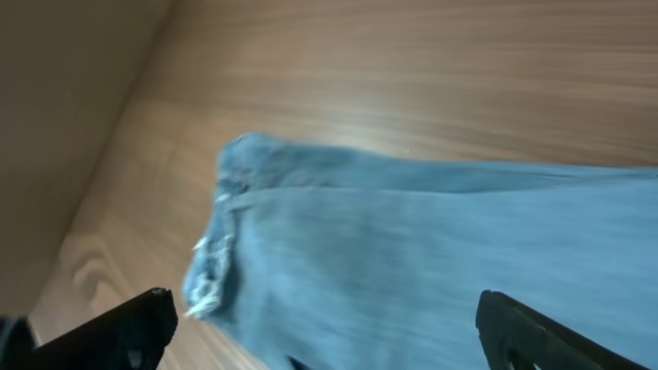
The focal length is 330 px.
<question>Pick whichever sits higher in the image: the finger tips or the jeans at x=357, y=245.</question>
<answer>The jeans at x=357, y=245</answer>
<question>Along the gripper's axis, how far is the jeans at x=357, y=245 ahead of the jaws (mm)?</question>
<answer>Approximately 172 mm</answer>
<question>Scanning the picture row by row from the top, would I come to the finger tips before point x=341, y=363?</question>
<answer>Yes</answer>
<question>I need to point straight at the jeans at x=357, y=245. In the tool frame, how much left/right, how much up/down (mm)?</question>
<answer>Right 26 mm, down 98 mm</answer>
